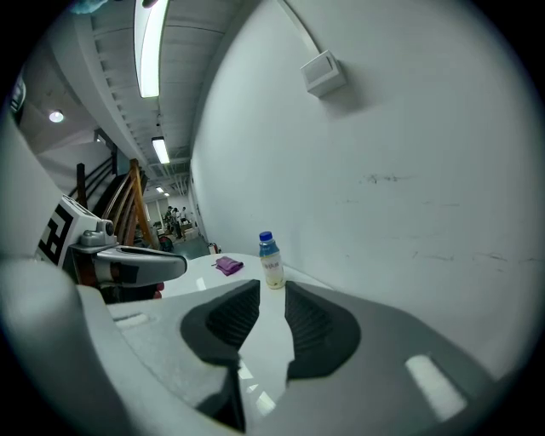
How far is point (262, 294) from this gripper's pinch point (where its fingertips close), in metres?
0.37

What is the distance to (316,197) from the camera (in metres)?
0.36

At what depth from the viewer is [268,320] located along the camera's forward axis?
29.9 cm

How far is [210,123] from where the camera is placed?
1008 millimetres

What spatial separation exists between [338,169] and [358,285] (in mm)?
319

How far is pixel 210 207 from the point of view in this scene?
1.67 m

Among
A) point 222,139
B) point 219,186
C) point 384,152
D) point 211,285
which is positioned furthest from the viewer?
point 219,186

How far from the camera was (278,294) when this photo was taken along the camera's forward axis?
0.39 metres

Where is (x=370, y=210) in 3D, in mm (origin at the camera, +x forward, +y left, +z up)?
(247, -219, 14)

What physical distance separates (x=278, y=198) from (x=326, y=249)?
25.7cm

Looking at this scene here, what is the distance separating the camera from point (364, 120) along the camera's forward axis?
202 mm

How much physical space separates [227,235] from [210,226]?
95.2 cm

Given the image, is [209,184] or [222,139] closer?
[222,139]

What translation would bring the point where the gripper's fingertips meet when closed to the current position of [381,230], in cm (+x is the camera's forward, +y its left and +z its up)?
(12.8, -24.8, 2.3)

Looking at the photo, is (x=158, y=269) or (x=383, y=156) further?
(x=383, y=156)

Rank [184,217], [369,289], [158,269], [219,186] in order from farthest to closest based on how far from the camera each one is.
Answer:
[184,217] > [219,186] > [369,289] > [158,269]

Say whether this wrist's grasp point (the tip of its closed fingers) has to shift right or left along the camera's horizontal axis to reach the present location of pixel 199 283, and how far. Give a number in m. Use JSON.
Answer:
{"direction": "left", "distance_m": 0.325}

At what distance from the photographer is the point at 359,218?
0.891ft

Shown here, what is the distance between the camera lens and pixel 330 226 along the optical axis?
34.1 centimetres

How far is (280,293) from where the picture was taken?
396 mm

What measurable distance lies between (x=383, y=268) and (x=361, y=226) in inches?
4.70

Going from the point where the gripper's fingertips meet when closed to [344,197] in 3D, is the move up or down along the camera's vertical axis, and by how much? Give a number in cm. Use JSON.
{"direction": "up", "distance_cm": 10.2}

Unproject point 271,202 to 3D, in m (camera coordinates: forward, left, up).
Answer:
(0.541, 0.007, 0.062)

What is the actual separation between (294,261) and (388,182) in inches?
16.46

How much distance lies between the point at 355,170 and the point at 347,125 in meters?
0.11

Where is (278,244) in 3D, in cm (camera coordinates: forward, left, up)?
(57.4, -2.3, -12.7)

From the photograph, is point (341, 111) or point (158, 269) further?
point (341, 111)
